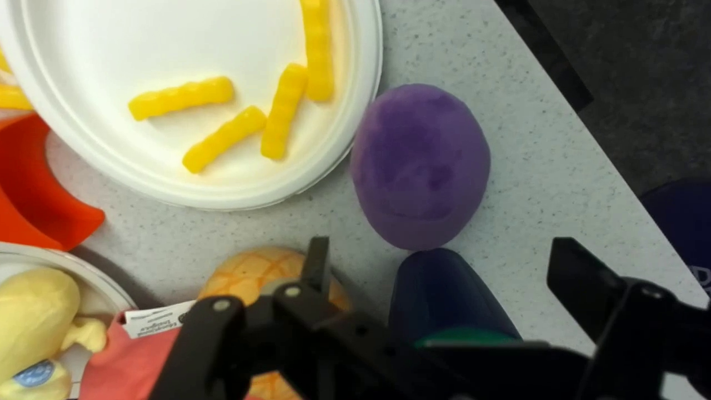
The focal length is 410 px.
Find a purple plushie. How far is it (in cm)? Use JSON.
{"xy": [420, 157], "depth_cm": 17.6}
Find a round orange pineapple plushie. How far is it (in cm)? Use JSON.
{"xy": [263, 264], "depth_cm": 22.7}
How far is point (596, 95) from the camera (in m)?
1.11
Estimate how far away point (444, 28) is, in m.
0.20
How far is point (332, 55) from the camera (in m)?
0.20
